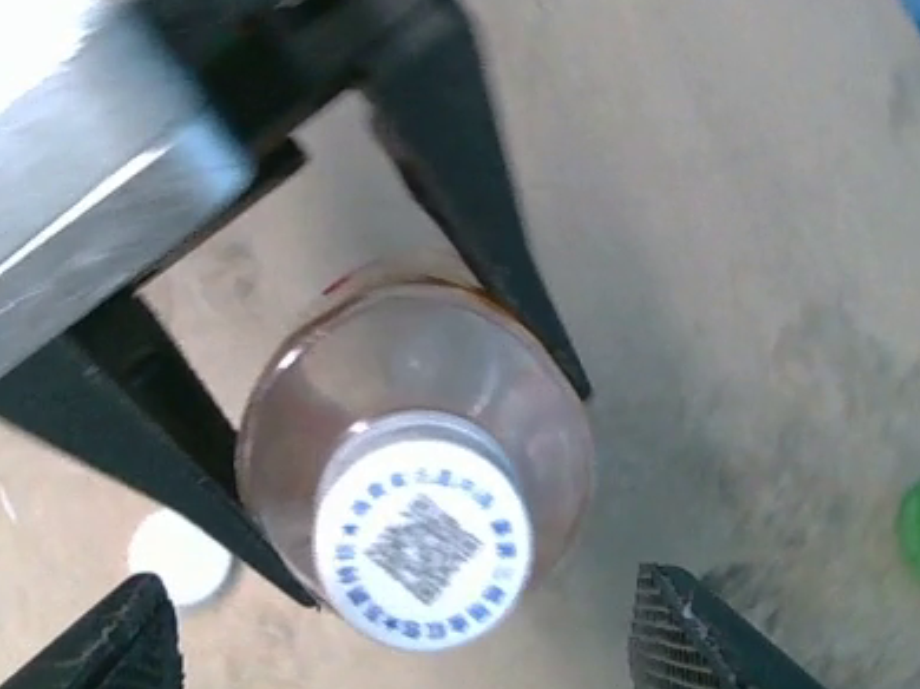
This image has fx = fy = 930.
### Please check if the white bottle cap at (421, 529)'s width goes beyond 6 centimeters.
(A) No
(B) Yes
A

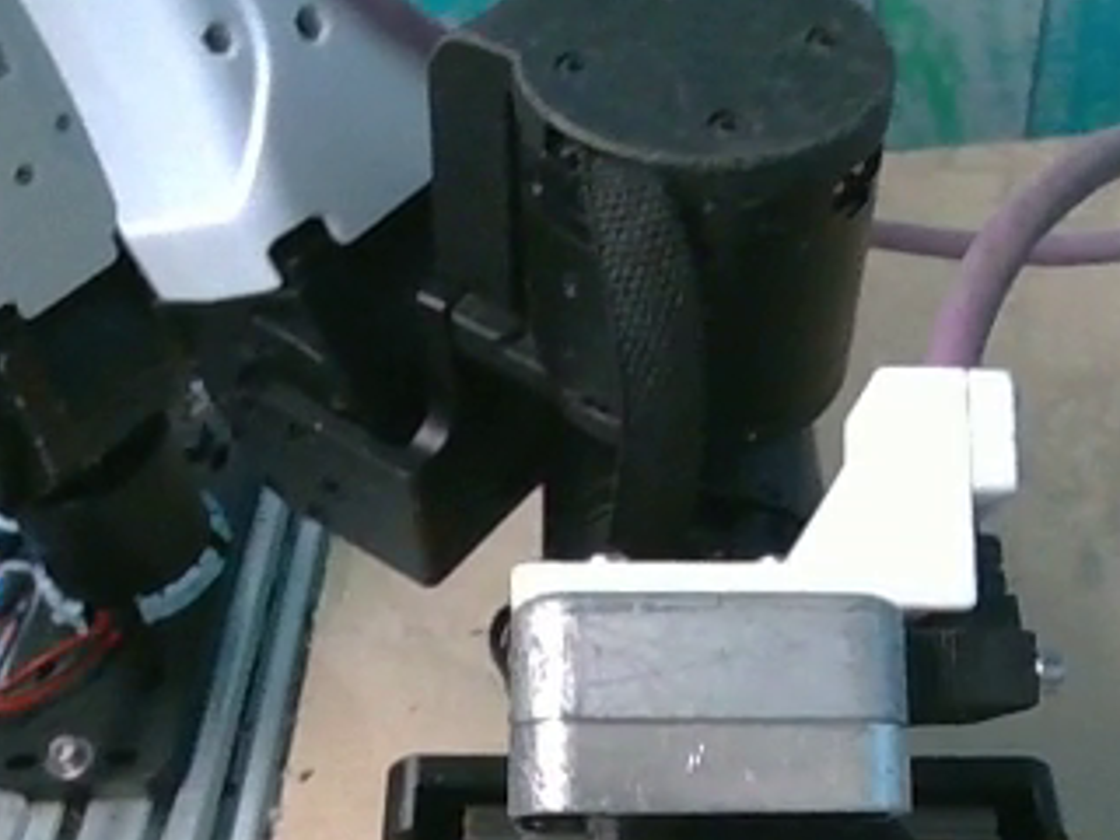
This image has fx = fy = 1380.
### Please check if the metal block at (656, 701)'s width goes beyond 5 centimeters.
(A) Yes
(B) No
B

